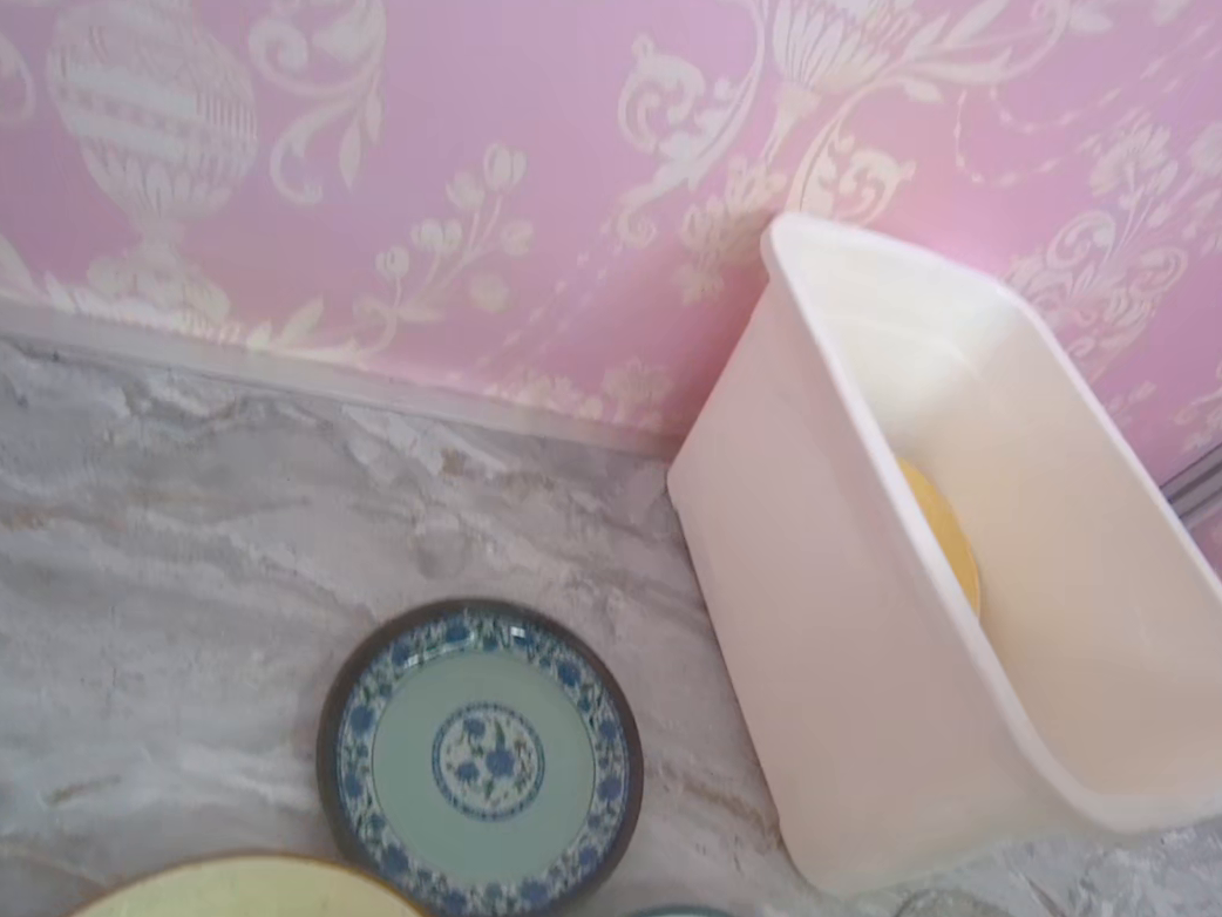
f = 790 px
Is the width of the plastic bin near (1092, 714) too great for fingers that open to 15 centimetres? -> yes
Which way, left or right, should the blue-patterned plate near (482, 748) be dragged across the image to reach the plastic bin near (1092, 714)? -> right
